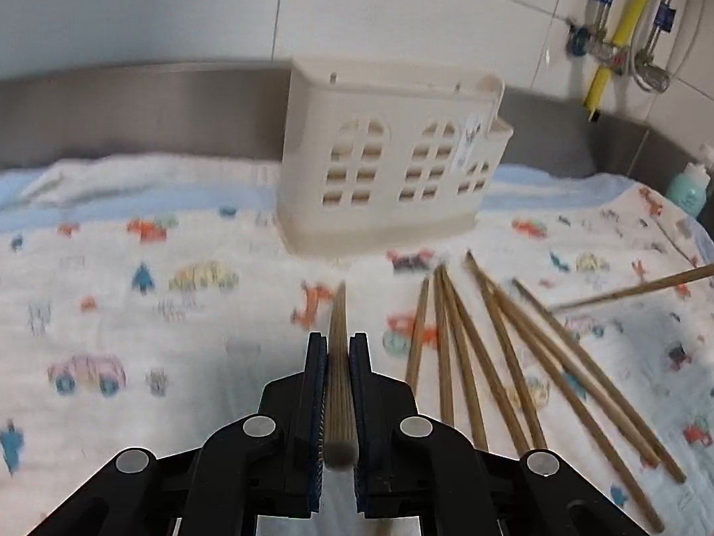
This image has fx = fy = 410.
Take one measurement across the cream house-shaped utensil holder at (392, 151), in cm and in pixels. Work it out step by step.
Real span ≈ 15.3 cm
Edge pixels: (389, 247), (400, 63)
Span in the image = √((400 - 389)² + (247 - 63)²) = 184 px
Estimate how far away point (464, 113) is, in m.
0.28
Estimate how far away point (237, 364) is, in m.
0.24
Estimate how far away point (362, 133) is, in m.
0.26
